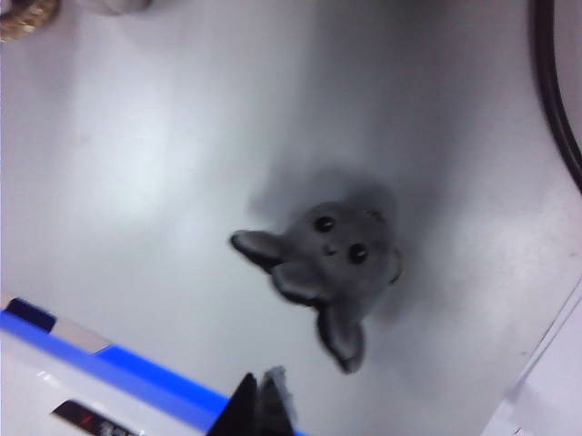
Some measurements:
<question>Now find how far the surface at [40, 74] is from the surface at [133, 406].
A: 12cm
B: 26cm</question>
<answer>B</answer>
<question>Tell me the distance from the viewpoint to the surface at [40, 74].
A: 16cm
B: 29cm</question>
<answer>B</answer>
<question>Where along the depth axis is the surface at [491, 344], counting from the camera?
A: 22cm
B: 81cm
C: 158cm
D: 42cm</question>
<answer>A</answer>
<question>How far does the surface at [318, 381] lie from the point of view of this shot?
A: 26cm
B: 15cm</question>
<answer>A</answer>
